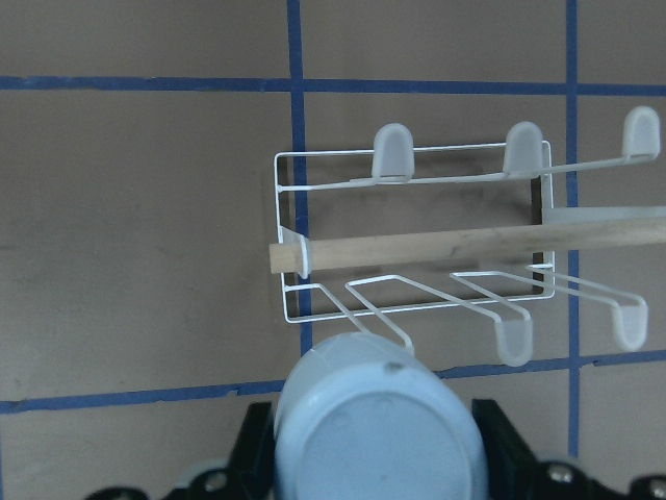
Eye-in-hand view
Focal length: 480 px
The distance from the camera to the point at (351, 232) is 39.2 centimetres.
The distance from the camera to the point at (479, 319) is 41.4 centimetres.
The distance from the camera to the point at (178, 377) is 38.0 centimetres.
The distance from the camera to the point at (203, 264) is 37.7 centimetres.
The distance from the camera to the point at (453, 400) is 13.1 centimetres.
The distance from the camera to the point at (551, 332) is 42.4 centimetres.
